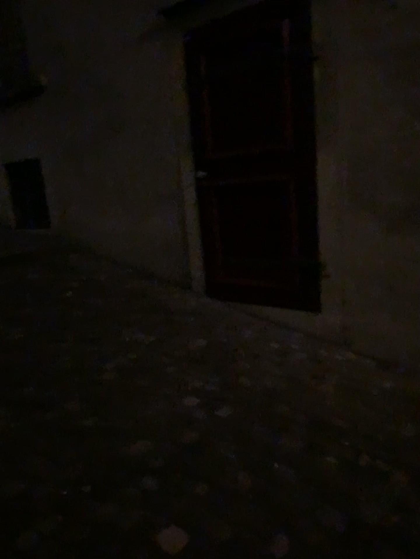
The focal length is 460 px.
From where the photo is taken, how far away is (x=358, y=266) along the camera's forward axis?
2.79 m

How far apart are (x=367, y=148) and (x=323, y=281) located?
86 cm

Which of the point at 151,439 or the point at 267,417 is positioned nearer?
the point at 151,439

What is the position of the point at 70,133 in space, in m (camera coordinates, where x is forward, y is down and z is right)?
(4.38, -1.35, -1.33)

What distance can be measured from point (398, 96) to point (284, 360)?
162 cm

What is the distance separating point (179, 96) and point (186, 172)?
56 centimetres

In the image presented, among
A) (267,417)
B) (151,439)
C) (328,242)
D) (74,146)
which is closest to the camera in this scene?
(151,439)

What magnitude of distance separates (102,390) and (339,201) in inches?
69.1

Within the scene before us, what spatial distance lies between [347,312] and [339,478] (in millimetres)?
1223

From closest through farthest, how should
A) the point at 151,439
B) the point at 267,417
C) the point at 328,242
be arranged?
the point at 151,439 → the point at 267,417 → the point at 328,242

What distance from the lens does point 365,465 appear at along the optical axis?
1976 mm

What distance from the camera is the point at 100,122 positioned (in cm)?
406

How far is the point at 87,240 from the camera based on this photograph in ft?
15.0

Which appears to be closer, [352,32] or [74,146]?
[352,32]

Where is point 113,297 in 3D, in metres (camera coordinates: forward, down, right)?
(3.55, 0.18, -0.74)

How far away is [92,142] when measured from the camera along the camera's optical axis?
165 inches

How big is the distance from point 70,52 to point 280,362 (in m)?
3.35

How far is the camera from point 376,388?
99.3 inches

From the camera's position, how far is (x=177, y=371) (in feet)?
8.48

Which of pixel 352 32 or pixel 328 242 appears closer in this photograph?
pixel 352 32

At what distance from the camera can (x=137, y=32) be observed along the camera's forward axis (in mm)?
3553

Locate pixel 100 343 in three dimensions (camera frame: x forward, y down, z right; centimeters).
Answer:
(282, 43, -67)

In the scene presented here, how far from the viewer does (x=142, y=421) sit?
2.09 metres
